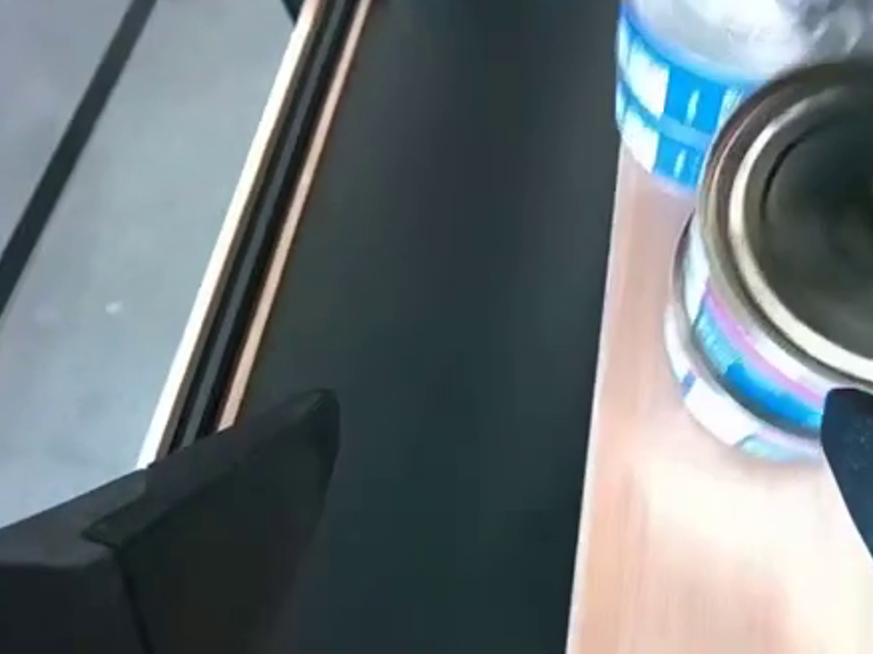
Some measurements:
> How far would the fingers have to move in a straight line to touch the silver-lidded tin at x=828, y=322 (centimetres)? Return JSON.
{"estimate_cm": 6}
